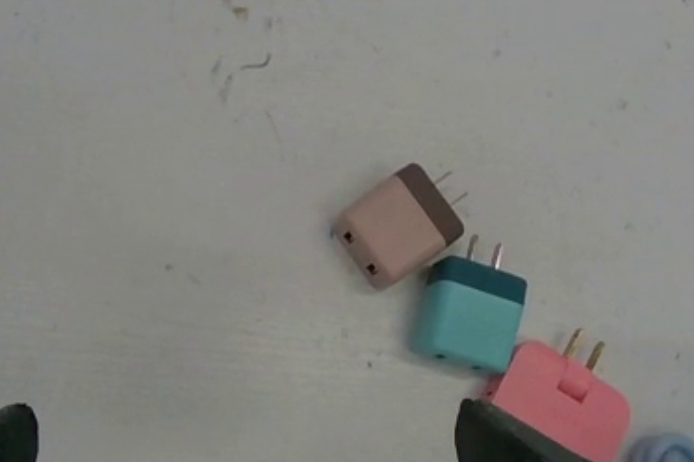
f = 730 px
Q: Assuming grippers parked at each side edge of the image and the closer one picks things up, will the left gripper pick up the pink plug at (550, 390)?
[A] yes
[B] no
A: B
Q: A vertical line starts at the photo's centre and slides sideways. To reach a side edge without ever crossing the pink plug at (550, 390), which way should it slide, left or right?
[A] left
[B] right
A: A
